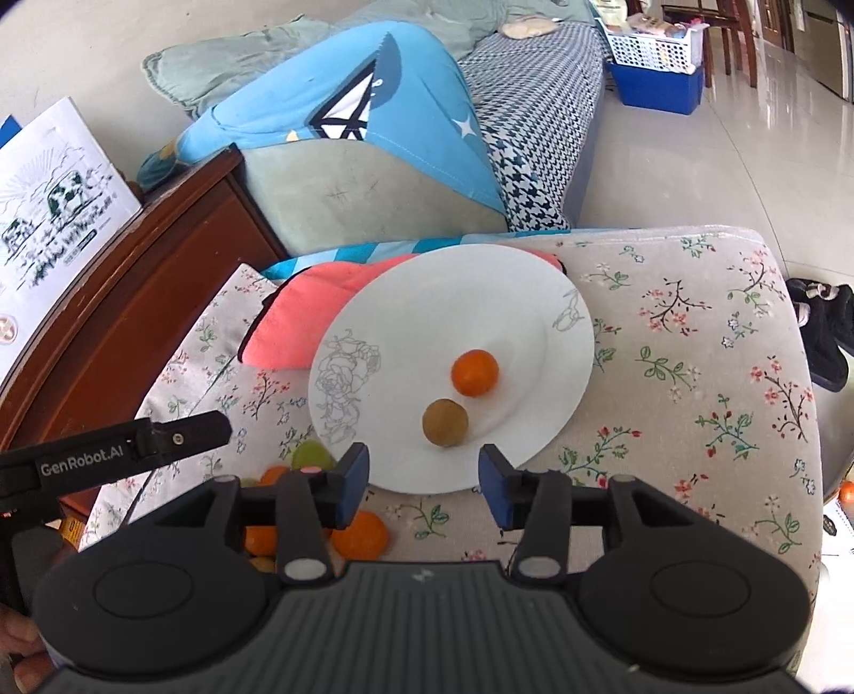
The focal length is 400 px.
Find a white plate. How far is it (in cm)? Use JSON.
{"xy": [384, 360], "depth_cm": 29.7}
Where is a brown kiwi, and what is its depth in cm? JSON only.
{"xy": [443, 423], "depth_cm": 22.3}
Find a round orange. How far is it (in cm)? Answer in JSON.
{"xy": [259, 541], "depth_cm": 21.4}
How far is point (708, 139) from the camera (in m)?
0.938
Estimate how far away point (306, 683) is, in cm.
3.4
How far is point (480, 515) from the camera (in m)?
0.203
